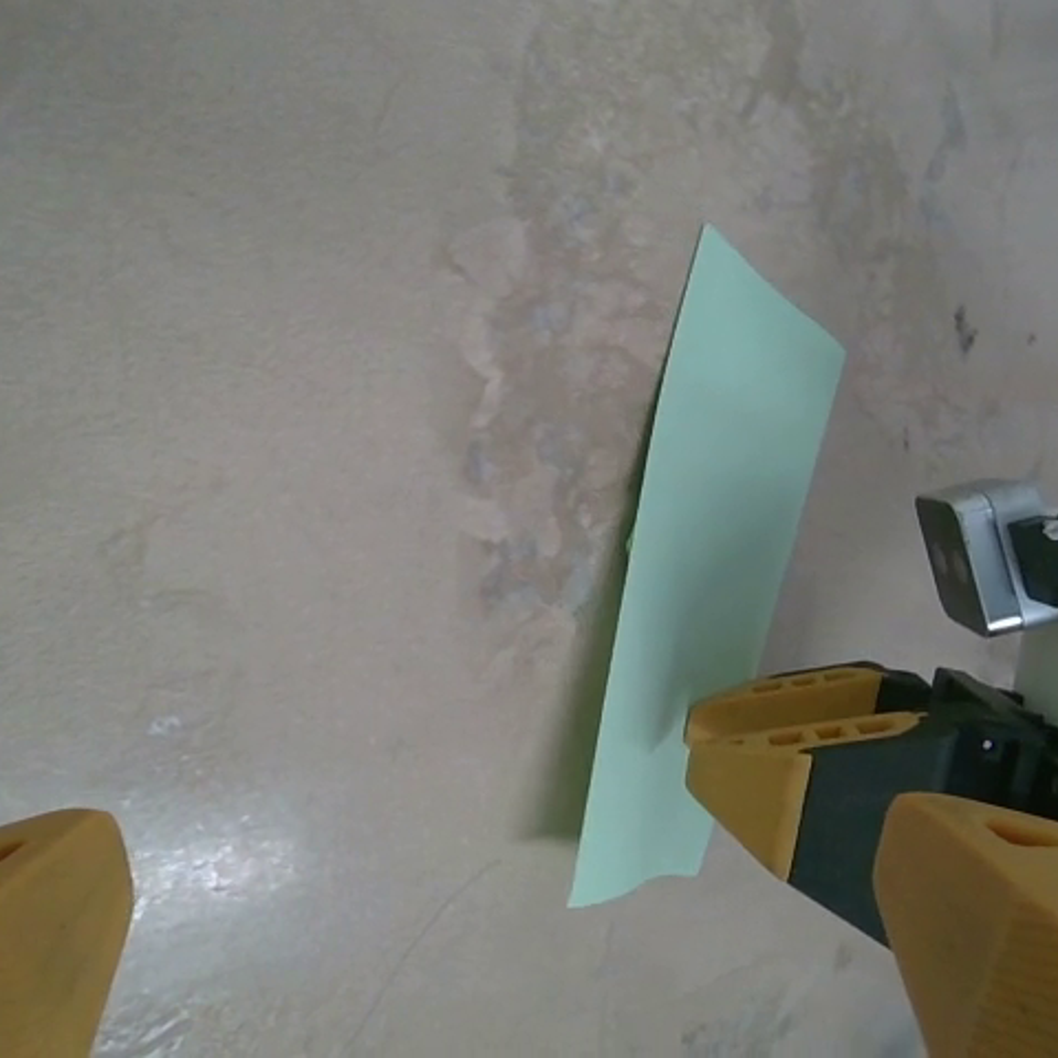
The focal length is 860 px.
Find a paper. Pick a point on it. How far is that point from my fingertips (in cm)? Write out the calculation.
Where the fingertips would meet: at (494, 836), depth ≈ 9.4 cm
Paper: at (752, 364), depth ≈ 28.2 cm
Forward = object depth - fingertip depth = 28.2 - 9.4 = 18.8 cm
Right of the fingertips ≈ 8.6 cm
Down from the fingertips ≈ -8.6 cm
Distance = √(forward² + right² + down²) = √(18.8² + 8.6² + (-8.6)²) = 22.4 cm
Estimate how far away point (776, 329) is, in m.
0.288
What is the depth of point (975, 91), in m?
0.370
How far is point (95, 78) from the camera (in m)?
0.136
